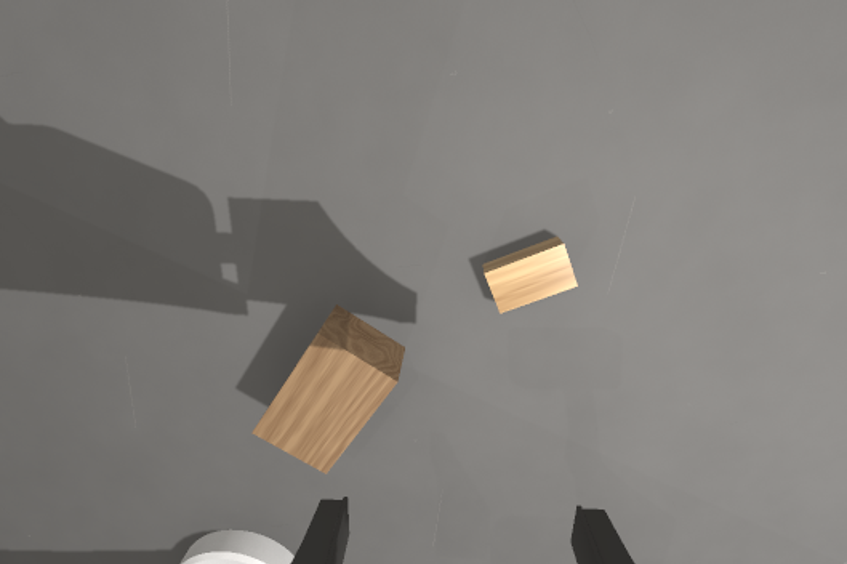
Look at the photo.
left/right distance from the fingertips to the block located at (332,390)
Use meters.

Left 0.061 meters

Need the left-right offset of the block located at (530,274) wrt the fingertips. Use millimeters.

Right 38 millimeters

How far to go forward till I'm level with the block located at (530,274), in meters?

Roughly 0.104 meters

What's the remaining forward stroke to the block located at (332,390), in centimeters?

Roughly 8.7 centimeters

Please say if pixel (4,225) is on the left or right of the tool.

Left

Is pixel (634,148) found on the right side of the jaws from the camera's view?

Yes

